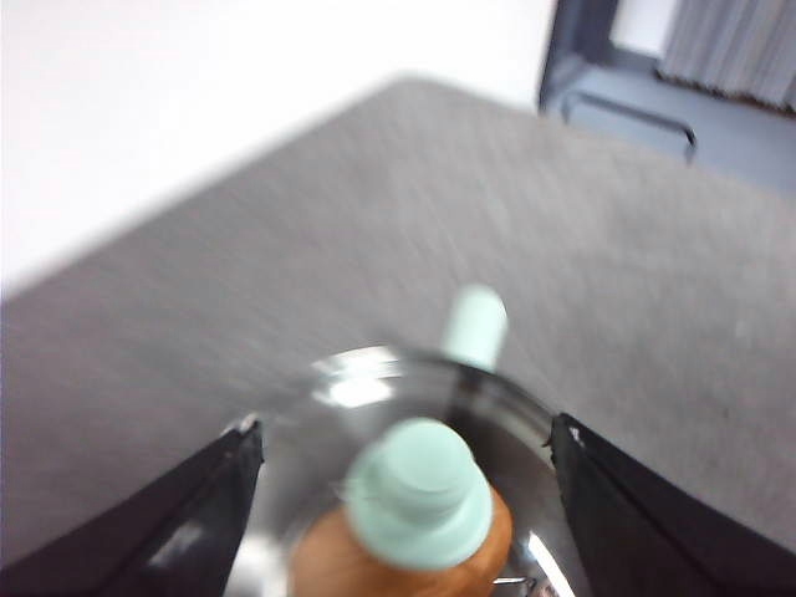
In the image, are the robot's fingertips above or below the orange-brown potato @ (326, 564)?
above

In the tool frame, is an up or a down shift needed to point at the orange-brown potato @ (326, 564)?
down

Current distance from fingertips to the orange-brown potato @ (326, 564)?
11.3 cm

